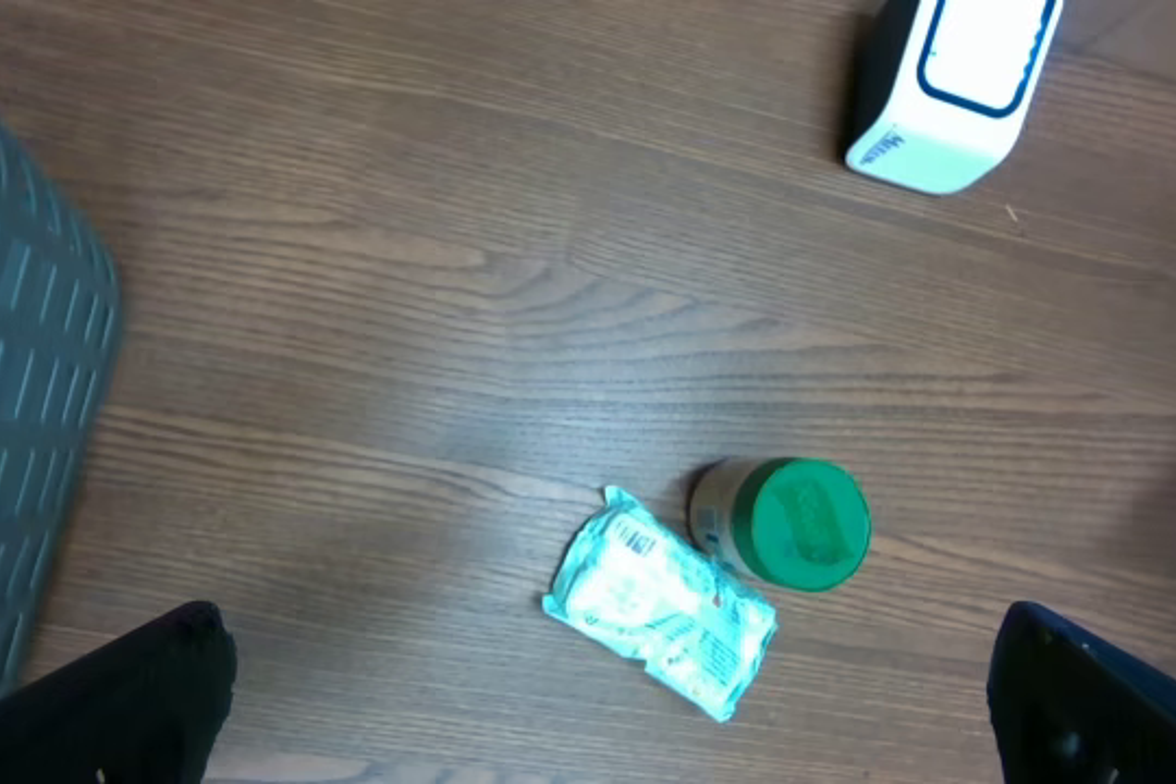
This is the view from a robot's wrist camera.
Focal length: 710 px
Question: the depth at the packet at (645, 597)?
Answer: 38.4cm

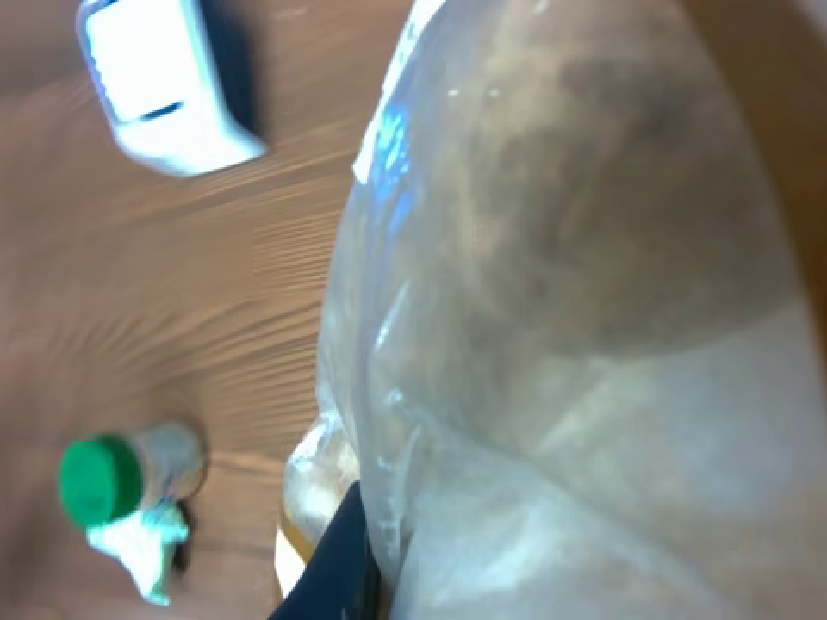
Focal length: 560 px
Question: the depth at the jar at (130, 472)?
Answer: 39.7cm

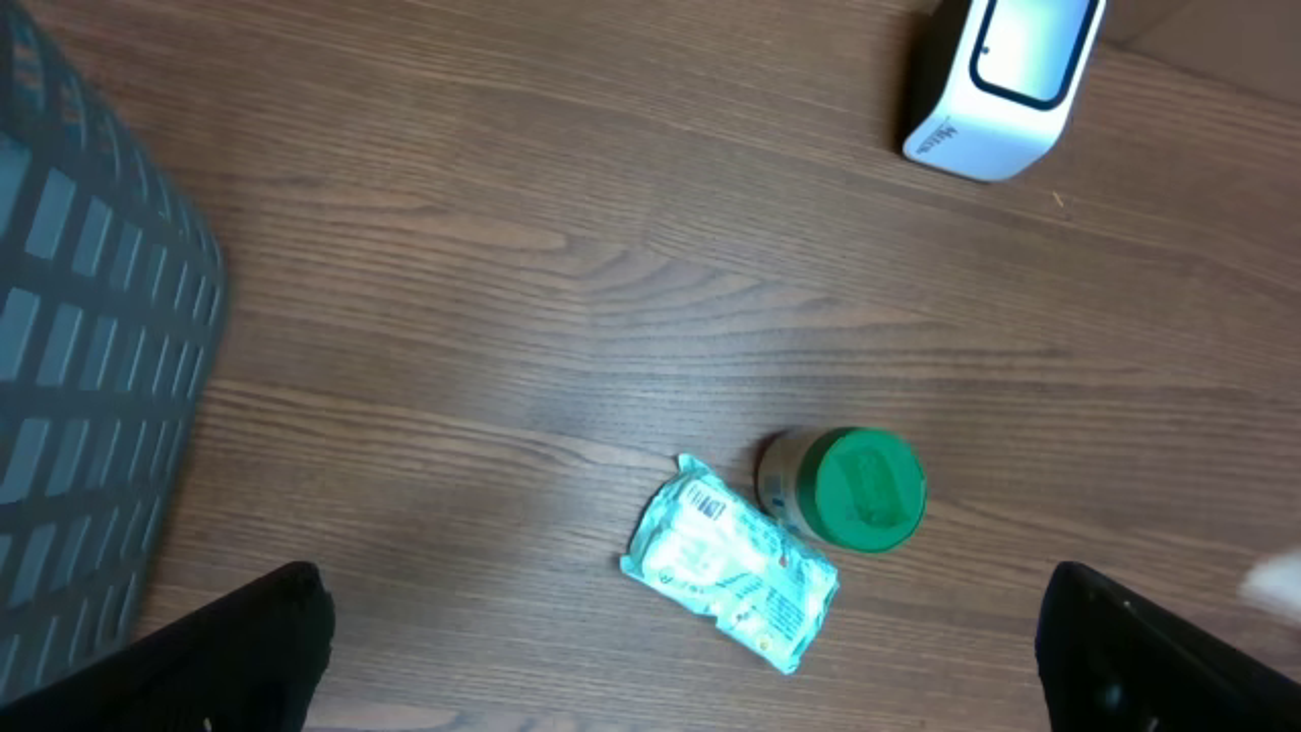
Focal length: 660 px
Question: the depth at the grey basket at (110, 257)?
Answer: 22.3cm

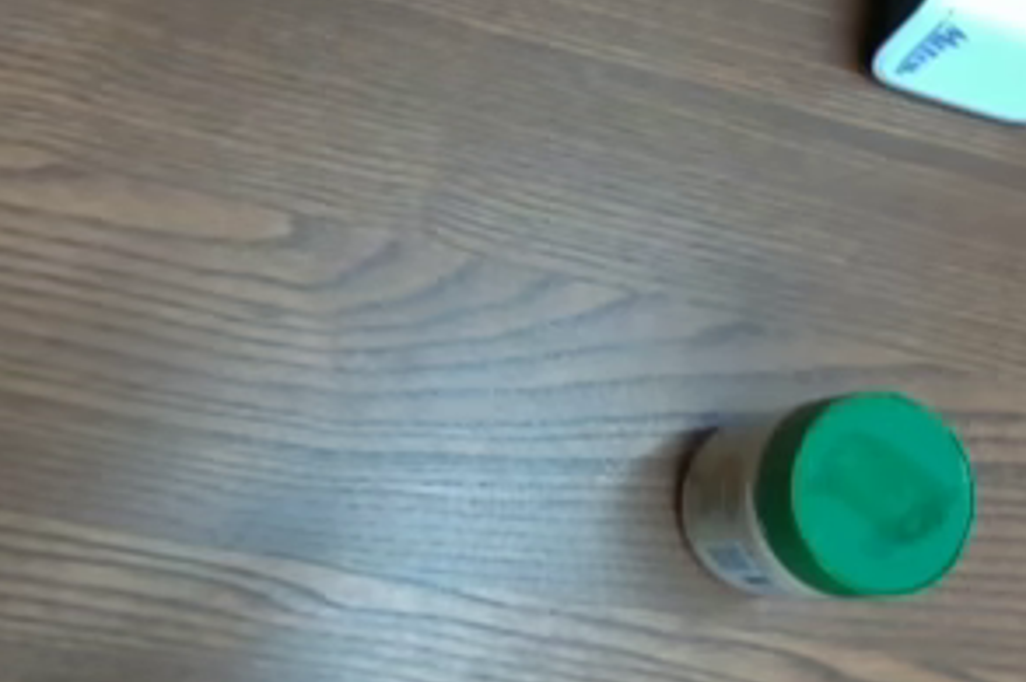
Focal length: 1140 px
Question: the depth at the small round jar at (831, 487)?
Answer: 35.3cm

